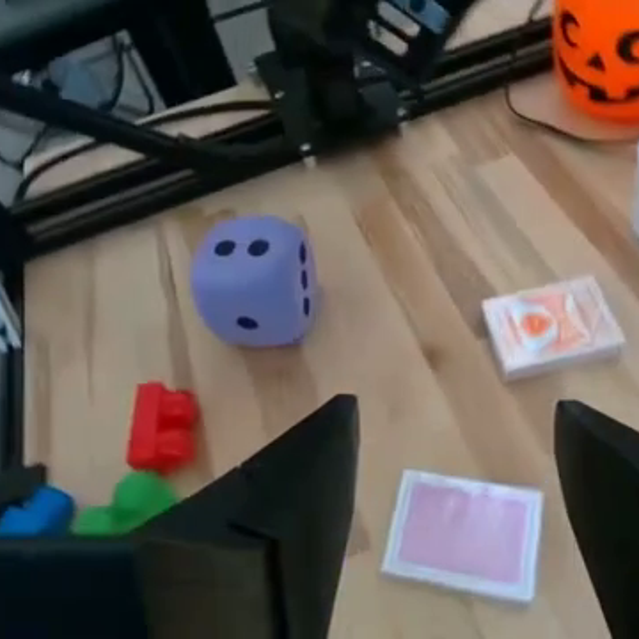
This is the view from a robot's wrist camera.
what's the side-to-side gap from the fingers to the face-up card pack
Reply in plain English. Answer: Taken left-right from the claw, the face-up card pack is located 0.102 m to the right.
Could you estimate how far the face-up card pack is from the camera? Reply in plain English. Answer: The depth of the face-up card pack is 0.435 m.
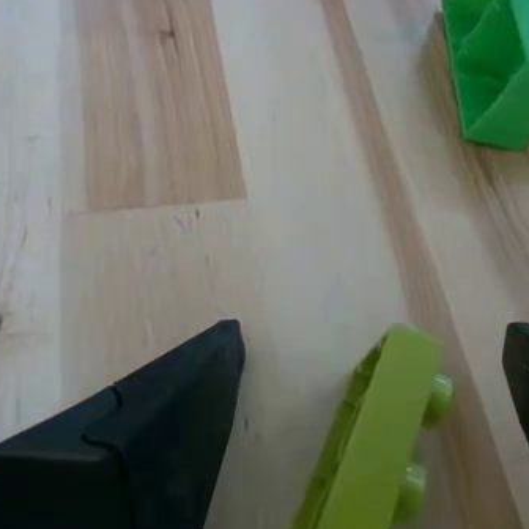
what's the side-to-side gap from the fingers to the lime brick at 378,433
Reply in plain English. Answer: Taken left-right from the claw, the lime brick at 378,433 is located 0.002 m to the left.
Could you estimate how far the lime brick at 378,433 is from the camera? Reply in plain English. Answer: The depth of the lime brick at 378,433 is 0.087 m.
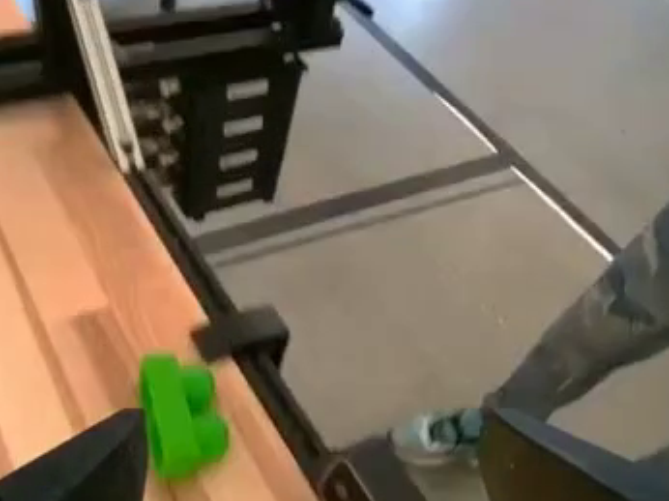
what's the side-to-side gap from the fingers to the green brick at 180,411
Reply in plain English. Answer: Taken left-right from the claw, the green brick at 180,411 is located 0.056 m to the left.
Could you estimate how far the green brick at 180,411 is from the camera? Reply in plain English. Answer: The depth of the green brick at 180,411 is 0.332 m.
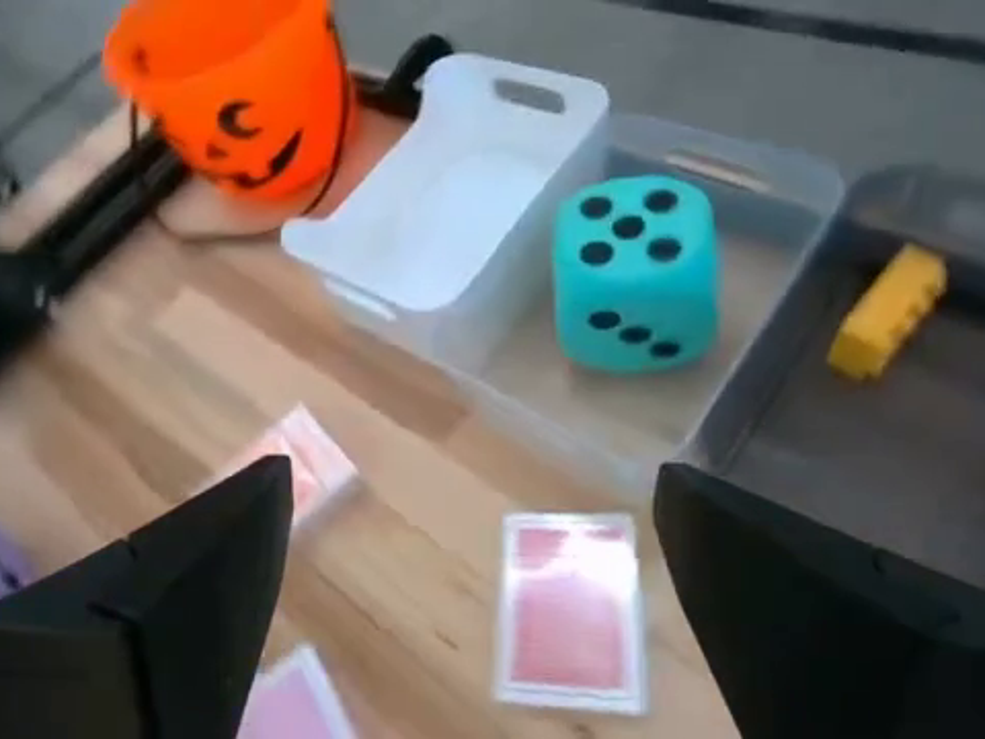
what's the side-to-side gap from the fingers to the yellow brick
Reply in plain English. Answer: Taken left-right from the claw, the yellow brick is located 0.229 m to the right.
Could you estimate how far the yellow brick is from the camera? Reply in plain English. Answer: The depth of the yellow brick is 0.334 m.
